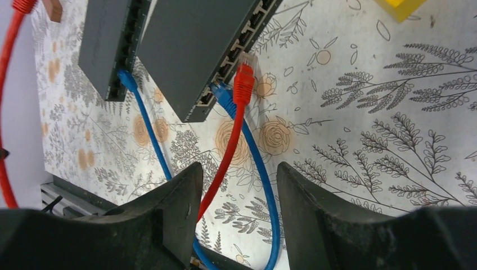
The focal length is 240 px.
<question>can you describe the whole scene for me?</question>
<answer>two dark boxes with rows of ports sit on a pale surface printed with leaves and flowers, and red and blue cables run from them. two dark gripper fingers reach in from the bottom, and there's a bit of something yellow at the top right.</answer>
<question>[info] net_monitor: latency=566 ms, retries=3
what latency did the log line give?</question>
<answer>the latency was 566 ms.</answer>
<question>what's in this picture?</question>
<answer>a gripper is held over a patterned surface where red and blue cables are plugged into dark boxes.</answer>
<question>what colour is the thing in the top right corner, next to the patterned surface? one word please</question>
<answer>yellow</answer>
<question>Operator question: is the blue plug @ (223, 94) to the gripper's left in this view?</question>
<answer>Yes</answer>
